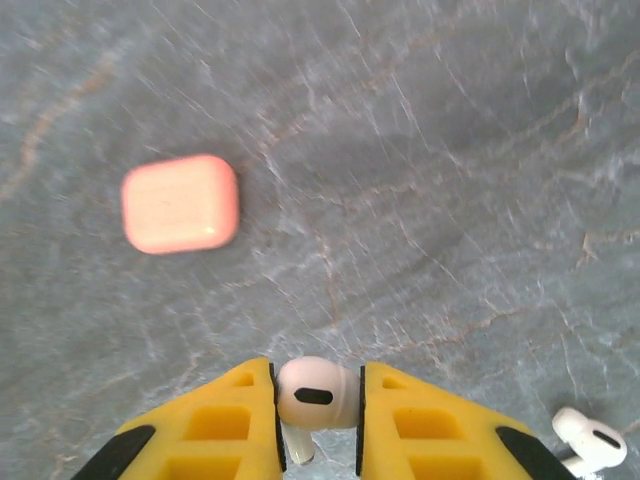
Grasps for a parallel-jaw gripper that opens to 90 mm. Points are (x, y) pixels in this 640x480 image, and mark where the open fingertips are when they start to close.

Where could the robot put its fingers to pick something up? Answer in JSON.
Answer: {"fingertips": [[183, 144], [196, 273]]}

